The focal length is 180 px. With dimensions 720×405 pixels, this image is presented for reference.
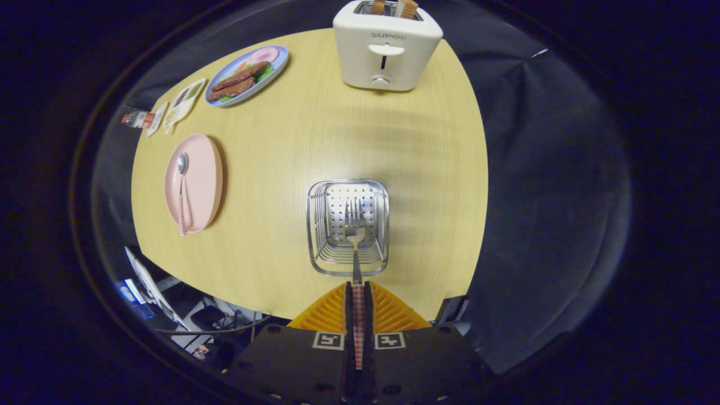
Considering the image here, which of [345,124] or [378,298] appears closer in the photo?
[378,298]

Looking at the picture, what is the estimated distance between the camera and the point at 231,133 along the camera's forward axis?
9.65 inches

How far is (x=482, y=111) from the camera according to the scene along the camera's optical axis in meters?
0.600

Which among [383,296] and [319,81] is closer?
[383,296]

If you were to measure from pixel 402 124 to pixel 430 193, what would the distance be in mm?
135

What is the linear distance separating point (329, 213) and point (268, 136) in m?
0.186

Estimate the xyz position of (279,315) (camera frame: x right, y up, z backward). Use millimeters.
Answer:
(-180, -264, -284)

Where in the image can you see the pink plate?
(203, 180)

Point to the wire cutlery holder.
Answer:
[347,188]

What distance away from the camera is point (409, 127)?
260 millimetres

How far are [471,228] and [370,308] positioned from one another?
0.261 meters

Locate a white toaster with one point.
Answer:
[386, 48]

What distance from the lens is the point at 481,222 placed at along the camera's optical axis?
27.9 cm

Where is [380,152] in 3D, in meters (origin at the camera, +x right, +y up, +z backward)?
(0.023, 0.095, -0.263)

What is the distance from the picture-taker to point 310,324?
0.074m

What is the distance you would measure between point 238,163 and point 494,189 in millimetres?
874

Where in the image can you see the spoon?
[181,188]

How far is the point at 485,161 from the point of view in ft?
0.884

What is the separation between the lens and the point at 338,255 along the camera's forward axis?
0.855ft

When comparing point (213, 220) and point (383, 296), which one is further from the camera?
point (213, 220)

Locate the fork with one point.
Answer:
(355, 233)

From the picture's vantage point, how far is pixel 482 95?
1.758 ft
